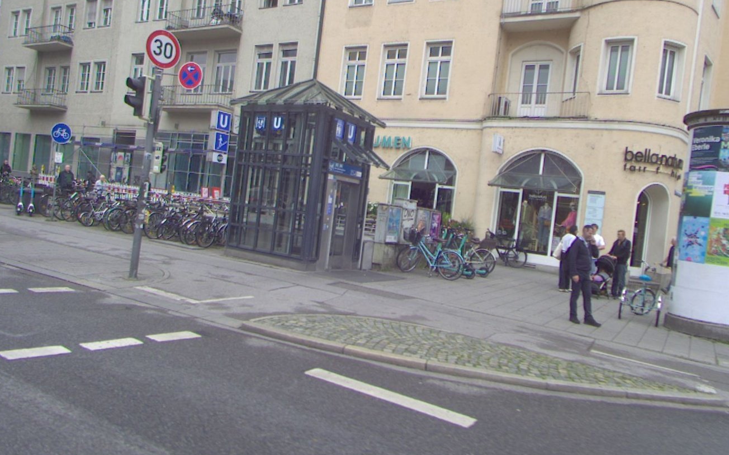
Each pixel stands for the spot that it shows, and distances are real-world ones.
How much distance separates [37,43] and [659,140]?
36.4 m

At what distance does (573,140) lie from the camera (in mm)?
18412

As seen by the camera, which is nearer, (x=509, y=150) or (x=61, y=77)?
(x=509, y=150)

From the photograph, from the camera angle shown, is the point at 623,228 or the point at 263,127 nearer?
the point at 263,127

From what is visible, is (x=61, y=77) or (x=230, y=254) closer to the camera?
(x=230, y=254)

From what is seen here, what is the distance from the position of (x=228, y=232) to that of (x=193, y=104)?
16.6m

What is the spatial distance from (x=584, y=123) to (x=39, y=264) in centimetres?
1604

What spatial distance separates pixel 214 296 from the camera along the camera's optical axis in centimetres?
818

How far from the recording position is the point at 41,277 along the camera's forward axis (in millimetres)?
8241

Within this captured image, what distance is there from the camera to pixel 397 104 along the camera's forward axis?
22.7 m

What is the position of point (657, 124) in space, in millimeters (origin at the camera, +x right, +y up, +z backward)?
(9318, 3144, -17474)

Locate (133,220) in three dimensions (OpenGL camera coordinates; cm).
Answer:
(-635, 19, -1520)

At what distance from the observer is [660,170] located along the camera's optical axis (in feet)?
57.8

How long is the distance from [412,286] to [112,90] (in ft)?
92.1

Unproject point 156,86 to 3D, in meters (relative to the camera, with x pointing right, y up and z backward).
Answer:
(-11.74, 7.65, -31.04)

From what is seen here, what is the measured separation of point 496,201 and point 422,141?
4.04 metres

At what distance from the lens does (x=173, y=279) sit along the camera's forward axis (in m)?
9.02

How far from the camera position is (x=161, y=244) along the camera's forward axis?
1356cm

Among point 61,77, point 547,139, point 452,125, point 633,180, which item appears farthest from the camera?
point 61,77

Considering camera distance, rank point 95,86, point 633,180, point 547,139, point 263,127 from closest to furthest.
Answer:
point 263,127, point 633,180, point 547,139, point 95,86

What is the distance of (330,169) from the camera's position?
39.6 feet

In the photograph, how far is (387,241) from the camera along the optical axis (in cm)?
1387

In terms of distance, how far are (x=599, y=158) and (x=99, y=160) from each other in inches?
1105
